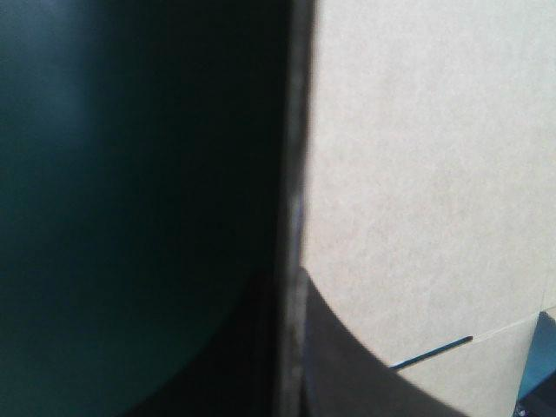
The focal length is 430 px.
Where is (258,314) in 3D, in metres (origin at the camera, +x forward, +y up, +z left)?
(0.091, -0.027, 0.003)

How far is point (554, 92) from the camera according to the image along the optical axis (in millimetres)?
216

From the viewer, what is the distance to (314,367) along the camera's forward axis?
0.233ft

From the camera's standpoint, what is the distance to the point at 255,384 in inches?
2.62

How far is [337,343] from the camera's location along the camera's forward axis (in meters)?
0.079

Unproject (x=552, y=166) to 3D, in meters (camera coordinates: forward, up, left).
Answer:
(0.233, 0.011, -0.149)

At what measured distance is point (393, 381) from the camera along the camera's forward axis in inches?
2.60

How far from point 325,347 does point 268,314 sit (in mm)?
18

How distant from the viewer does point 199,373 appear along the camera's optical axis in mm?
70

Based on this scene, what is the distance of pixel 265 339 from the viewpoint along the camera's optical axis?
0.083 meters

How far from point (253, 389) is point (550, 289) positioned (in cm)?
26.8

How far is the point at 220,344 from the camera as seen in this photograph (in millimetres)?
80

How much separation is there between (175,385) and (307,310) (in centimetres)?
3.4
